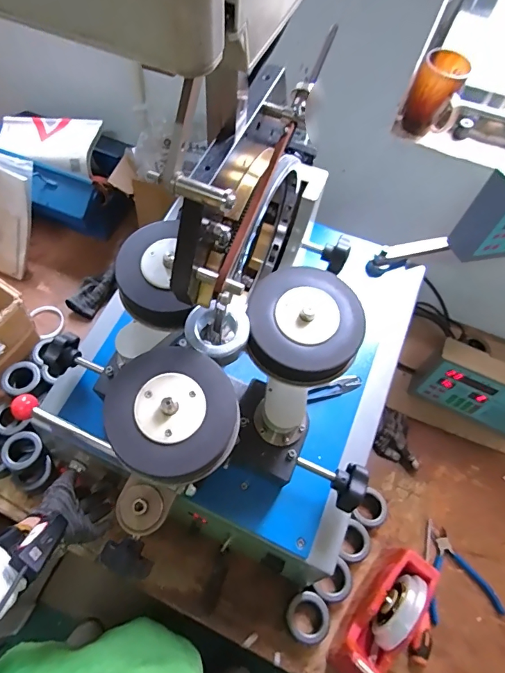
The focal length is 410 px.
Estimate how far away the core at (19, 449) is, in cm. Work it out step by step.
Edge pixels: (0, 451), (42, 451)
Physical span ≈ 7.5 cm
Apparent span = 42 − 0 = 42 px
Depth = focal length × physical span ÷ apparent span = 410 × 7.5 ÷ 42 = 73.2 cm
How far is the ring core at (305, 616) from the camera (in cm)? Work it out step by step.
Edge pixels: (307, 590), (307, 645)
Physical span ≈ 8.9 cm
Apparent span = 645 − 590 = 55 px
Depth = focal length × physical span ÷ apparent span = 410 × 8.9 ÷ 55 = 66.3 cm
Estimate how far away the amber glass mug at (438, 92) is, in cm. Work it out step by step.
Edge pixels: (457, 52), (405, 133)
Physical span ≈ 17.8 cm
Apparent span = √((457 − 405)² + (133 − 52)²) = 96 px
Depth = focal length × physical span ÷ apparent span = 410 × 17.8 ÷ 96 = 76.0 cm
